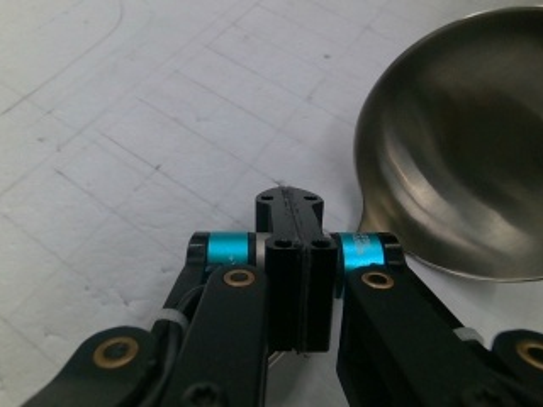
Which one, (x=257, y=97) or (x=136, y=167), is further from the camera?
(x=257, y=97)

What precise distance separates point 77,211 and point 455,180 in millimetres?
108

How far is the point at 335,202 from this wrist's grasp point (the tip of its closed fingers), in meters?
0.021

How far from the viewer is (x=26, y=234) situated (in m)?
0.101

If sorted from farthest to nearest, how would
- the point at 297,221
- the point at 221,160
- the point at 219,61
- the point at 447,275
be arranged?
the point at 219,61 > the point at 221,160 > the point at 447,275 > the point at 297,221

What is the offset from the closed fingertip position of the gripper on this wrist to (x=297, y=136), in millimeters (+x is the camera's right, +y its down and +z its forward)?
(6, -32, 20)

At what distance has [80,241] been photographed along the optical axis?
0.337 feet

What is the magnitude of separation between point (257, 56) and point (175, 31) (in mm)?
37

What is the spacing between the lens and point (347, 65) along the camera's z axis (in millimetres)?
157

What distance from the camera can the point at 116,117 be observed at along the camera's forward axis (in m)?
0.126

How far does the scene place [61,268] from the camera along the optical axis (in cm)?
9.8

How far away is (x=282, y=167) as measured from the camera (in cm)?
12.6

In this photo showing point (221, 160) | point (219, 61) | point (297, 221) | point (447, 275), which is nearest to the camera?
point (297, 221)

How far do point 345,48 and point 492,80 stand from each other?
0.083 m

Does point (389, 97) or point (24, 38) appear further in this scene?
point (24, 38)

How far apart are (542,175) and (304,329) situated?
7.0cm

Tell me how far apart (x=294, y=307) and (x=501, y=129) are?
69 millimetres

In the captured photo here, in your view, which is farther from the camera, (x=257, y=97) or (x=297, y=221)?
(x=257, y=97)

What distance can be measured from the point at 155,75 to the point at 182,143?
35mm

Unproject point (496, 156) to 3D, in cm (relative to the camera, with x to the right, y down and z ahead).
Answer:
(5.7, -1.2, 9.7)

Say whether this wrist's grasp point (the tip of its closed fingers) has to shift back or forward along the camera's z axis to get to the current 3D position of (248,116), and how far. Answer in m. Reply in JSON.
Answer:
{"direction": "forward", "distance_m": 0.021}

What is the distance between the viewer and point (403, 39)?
0.172 m

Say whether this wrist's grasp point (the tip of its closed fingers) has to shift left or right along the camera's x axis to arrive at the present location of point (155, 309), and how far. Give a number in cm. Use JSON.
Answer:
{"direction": "left", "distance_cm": 3.4}

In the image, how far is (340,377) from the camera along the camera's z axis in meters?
0.075

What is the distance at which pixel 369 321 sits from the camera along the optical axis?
59 millimetres

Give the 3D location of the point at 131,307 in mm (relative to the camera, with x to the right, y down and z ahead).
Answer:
(-37, 28, 96)

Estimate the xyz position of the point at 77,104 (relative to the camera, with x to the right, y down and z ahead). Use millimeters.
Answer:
(-69, -35, 127)
